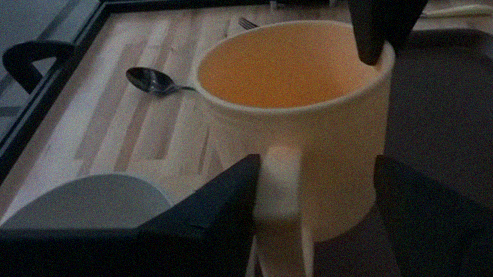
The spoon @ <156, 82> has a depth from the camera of 43.3 cm.
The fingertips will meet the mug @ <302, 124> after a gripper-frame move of 0.7 cm left, 1.7 cm up and 0.1 cm forward.
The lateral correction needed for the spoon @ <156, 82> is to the left.
